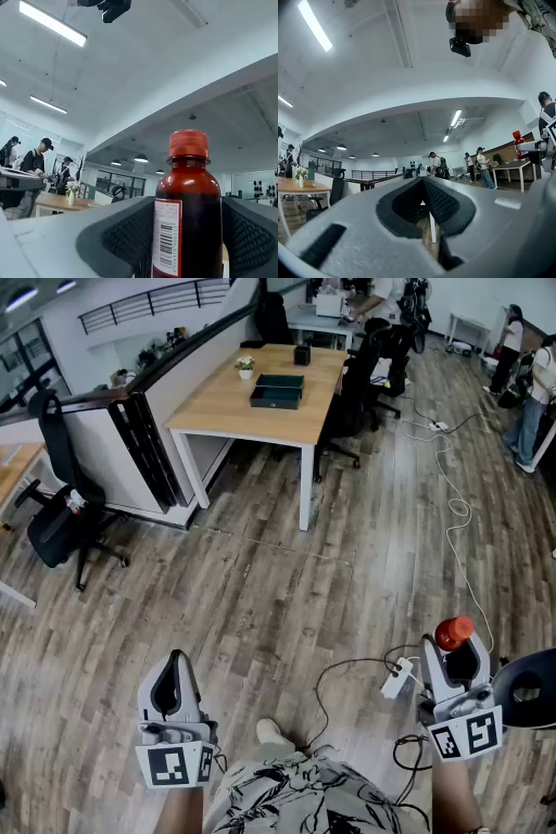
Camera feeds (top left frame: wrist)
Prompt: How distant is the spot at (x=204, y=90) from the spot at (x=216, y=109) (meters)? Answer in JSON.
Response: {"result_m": 2.82}

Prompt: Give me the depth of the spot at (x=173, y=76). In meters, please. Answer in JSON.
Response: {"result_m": 1.82}

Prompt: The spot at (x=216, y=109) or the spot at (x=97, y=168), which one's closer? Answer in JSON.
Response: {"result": "spot at (x=216, y=109)"}

